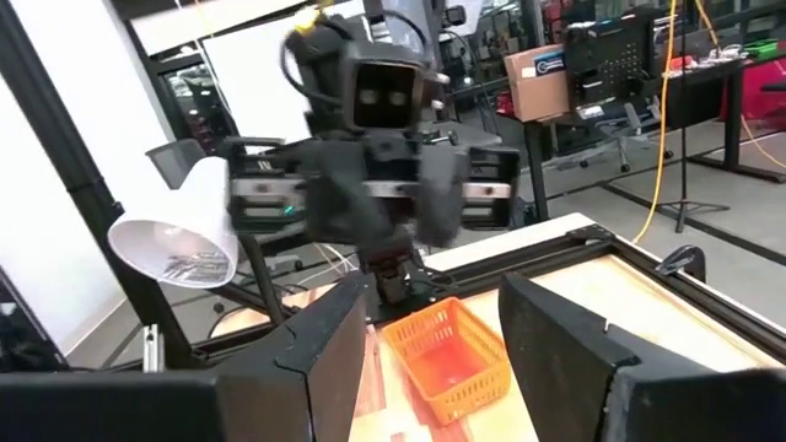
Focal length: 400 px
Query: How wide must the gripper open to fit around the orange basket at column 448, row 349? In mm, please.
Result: 123 mm.
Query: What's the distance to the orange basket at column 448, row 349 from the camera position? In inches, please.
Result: 21.3 in.
